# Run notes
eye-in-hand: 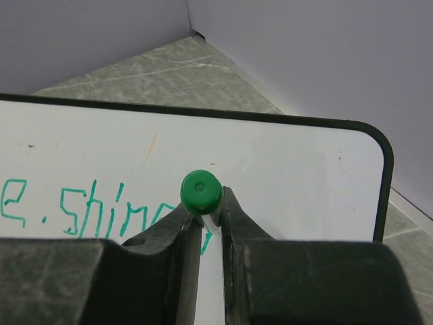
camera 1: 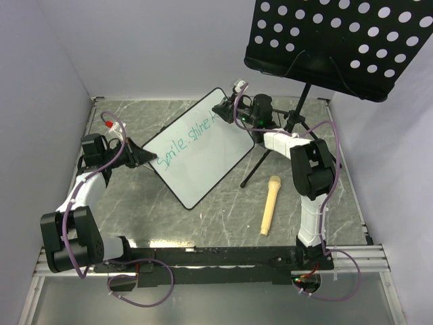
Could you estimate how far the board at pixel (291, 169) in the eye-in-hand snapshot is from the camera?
around 18 cm

